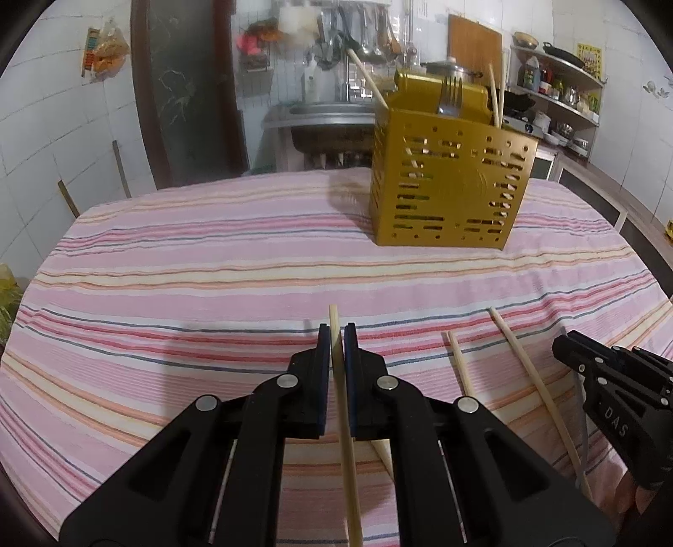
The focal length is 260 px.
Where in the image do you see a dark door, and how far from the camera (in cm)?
(184, 84), 97.9 cm

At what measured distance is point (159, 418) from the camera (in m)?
0.114

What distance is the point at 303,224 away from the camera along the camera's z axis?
0.266m

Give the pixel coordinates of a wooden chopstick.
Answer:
(335,322)

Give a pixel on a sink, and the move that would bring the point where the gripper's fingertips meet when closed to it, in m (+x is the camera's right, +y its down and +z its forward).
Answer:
[319,113], offset (-0.061, -0.588, 0.683)

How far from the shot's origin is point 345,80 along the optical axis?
1.083 meters

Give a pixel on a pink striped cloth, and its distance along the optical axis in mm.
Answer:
(210, 269), 213 mm

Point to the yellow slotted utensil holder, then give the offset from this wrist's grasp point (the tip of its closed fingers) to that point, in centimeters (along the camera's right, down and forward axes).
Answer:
(448,185), offset (9.8, -10.7, 7.4)

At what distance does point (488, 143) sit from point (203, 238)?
28.7cm

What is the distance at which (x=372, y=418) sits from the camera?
0.209ft

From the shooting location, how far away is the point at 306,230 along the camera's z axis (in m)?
0.257

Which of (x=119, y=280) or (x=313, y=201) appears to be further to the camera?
(x=313, y=201)

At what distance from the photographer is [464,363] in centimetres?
14.6

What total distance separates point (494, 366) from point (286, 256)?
0.623 ft

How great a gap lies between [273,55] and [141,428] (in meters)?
1.490

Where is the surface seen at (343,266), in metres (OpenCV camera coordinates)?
(0.005, -0.002, 0.219)

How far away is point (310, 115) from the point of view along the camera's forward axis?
0.792 meters

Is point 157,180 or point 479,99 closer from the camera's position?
point 479,99

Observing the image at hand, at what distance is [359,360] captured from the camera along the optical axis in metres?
0.088

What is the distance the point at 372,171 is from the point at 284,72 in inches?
49.29

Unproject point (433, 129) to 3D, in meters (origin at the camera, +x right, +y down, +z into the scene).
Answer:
(0.076, -0.109, 0.173)

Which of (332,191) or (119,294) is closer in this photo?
(119,294)
